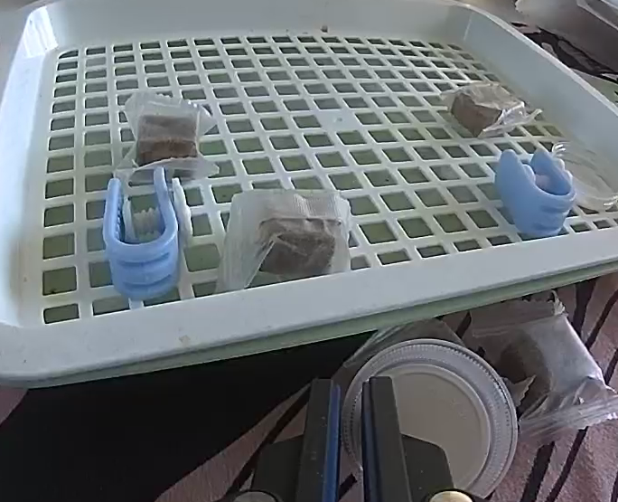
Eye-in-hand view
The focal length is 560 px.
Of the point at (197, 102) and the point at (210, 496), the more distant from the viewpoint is the point at (197, 102).
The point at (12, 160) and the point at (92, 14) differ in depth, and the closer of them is the point at (12, 160).
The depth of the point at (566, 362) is 156 mm.
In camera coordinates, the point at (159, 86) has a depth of 259 mm.
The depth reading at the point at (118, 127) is 227 mm.
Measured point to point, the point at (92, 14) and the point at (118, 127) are 108 mm apart.
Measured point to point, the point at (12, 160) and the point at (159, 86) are 96 mm apart.
